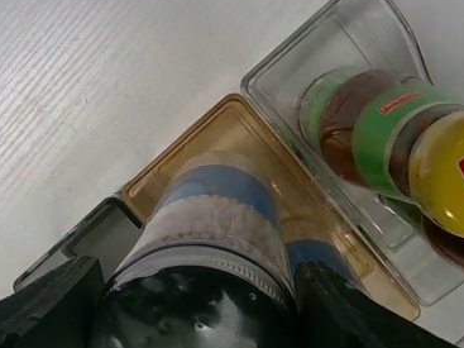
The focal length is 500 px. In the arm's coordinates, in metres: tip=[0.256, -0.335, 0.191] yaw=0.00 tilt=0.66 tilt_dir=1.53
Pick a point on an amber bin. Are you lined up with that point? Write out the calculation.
Amber bin: at (234, 128)
Going straight down, the gripper lands at: (195, 268)
Offset right in the picture ≈ 0.018 m
Offset up in the picture ≈ 0.036 m
Picture right, in the arm's axes = (cos(yaw), sin(yaw)) = (cos(0.00), sin(0.00)) = (1.000, 0.000)
Picture up, in the arm's axes = (-sin(yaw), cos(yaw)) = (0.000, 1.000)
Move = offset right × picture right + offset up × picture up = 0.018 × (1.000, 0.000) + 0.036 × (0.000, 1.000) = (0.018, 0.036) m
New position = tip + move = (0.256, -0.335) + (0.018, 0.036) = (0.274, -0.299) m
Distance to move = √(0.018² + 0.036²) = 0.040 m
Lined up (within 0.02 m)? 0.040 ≥ 0.02, so no
